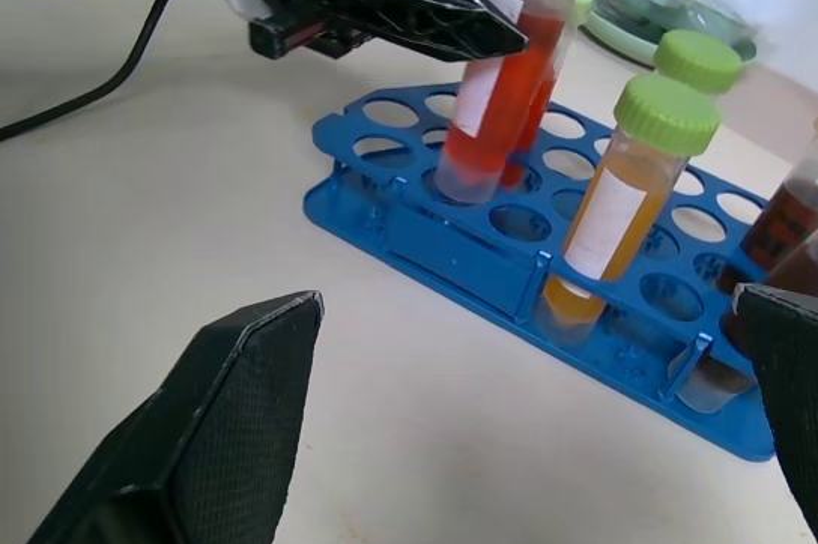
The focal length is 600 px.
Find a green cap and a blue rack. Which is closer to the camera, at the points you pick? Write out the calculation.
Green cap: at (659, 111), depth ≈ 18.7 cm
Blue rack: at (489, 257), depth ≈ 24.8 cm
Compare the depths: 18.7 < 24.8
Closer: green cap
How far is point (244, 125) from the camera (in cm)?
32.8
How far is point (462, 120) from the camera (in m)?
0.232
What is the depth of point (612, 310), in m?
0.272
